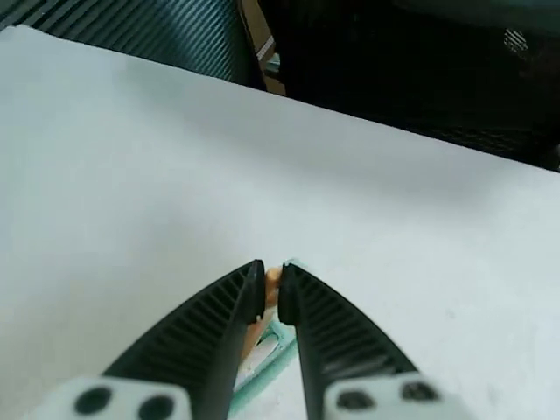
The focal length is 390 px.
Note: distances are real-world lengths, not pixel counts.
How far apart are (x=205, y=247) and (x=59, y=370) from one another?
0.528 ft

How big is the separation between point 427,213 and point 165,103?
310 mm

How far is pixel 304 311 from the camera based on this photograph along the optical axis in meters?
0.110

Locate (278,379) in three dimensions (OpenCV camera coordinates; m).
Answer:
(-0.010, 0.142, 0.332)

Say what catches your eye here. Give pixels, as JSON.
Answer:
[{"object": "pouch", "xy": [267, 359]}]

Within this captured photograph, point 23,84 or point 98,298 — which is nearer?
point 98,298

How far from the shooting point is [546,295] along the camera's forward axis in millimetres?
358

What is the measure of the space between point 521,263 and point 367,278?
5.70 inches

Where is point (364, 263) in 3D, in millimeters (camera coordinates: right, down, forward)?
(69, 51, 373)

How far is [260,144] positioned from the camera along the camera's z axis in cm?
42.3

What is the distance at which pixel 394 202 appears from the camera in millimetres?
395

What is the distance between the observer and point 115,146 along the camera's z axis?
1.422ft

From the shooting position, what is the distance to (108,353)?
34.7 cm

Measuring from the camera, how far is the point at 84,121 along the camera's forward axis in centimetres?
45.1

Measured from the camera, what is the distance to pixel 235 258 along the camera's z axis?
14.91 inches

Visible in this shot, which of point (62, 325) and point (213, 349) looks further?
point (62, 325)

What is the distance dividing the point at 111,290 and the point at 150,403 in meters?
0.334

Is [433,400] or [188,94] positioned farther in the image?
[188,94]
